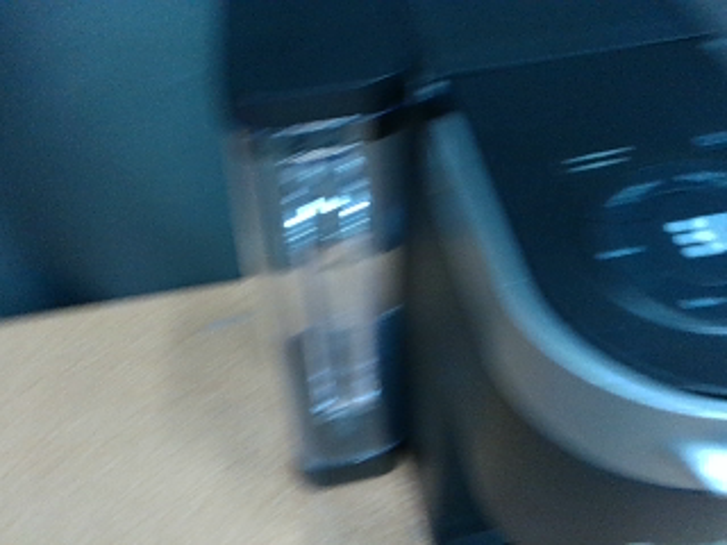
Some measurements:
<question>Give me the range from the camera to the keurig machine at (569,250). In cm, please. Tell me briefly.</question>
<answer>Its depth is about 19.7 cm.</answer>
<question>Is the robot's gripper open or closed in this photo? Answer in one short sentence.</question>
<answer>It can't be determined, because no gripper is clearly visible in the photo.</answer>
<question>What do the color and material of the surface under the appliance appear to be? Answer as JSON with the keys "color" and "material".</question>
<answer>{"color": "light tan", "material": "wood"}</answer>
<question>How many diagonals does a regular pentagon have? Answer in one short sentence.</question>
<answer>A regular pentagon has five diagonals.</answer>
<question>What's the depth to the light wooden desk at (137,432)? In cm, please. Tell me briefly.</question>
<answer>Roughly 52.3 cm.</answer>
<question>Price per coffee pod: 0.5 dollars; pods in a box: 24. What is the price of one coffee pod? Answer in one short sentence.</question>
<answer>One coffee pod costs 0.5 dollars.</answer>
<question>Give an estimate of the distance between the keurig machine at (569,250) and the light wooden desk at (137,432). In cm, please. Tell me briefly.</question>
<answer>Looks like 42.0 cm.</answer>
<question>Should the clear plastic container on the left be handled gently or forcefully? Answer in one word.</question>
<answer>Gently</answer>
<question>How far is it from pixel (689,32) over to pixel (305,253)? In cm, please. Tell me briefly.</question>
<answer>That's roughly 17.7 cm.</answer>
